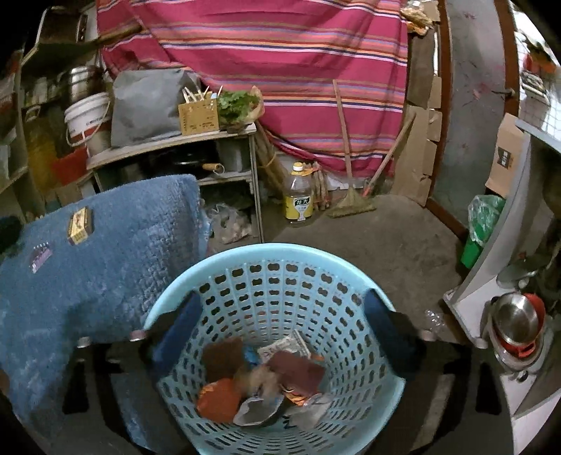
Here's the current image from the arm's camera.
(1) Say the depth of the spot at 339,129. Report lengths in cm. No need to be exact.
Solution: 115 cm
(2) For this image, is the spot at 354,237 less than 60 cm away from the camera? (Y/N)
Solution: N
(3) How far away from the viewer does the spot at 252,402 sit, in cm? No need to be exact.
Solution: 23 cm
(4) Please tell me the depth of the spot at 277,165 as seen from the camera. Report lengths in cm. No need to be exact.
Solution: 110 cm
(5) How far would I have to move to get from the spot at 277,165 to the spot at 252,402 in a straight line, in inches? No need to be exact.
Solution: 41 in
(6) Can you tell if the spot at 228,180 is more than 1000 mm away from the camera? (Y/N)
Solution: N
